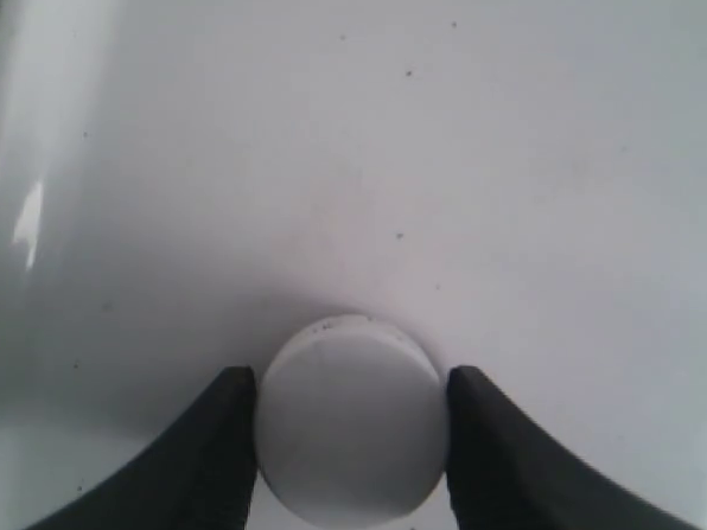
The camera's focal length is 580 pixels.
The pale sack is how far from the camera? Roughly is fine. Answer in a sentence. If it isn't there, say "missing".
missing
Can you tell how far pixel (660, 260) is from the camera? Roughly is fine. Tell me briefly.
Close to 125 millimetres.
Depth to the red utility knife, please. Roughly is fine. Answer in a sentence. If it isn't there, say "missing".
missing
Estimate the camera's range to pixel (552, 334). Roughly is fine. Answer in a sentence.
Its depth is about 124 millimetres.
